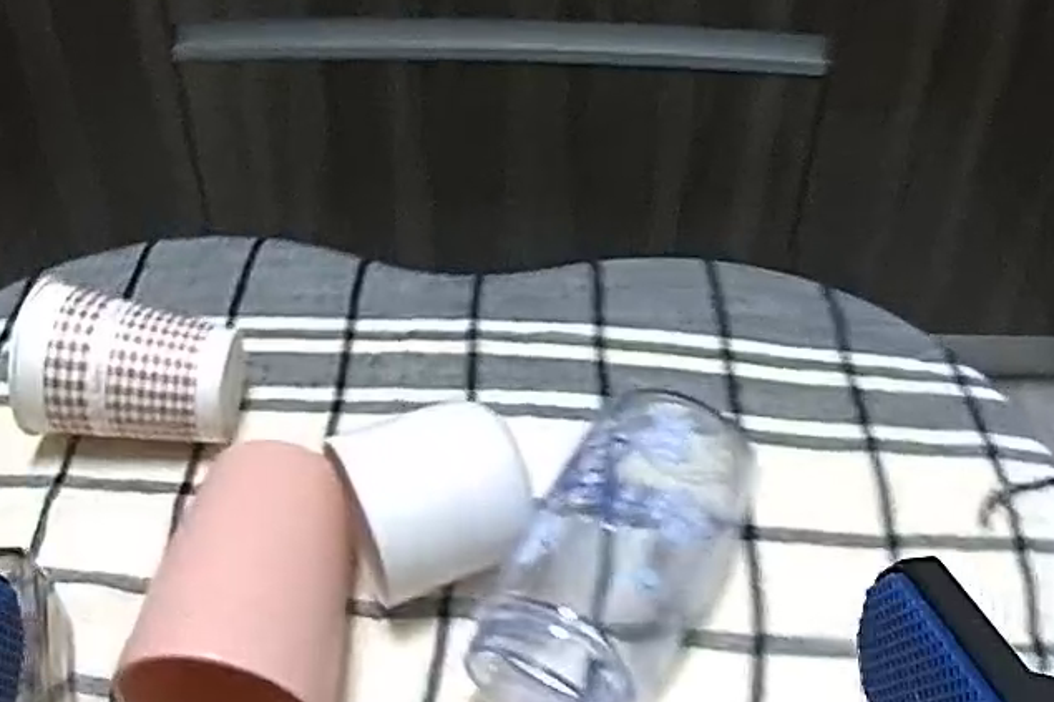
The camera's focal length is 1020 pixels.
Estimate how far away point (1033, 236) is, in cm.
93.7
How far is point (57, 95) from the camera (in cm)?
97.0
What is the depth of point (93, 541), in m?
0.415
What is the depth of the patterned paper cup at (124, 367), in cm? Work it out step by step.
Physical span ≈ 6.2 cm
Edge pixels: (117, 440), (131, 301)
Span in pixels = √((131 - 117)² + (440 - 301)²) = 140 px
Distance = focal length × physical span / span in pixels = 1020 × 6.2 / 140 = 45.2 cm
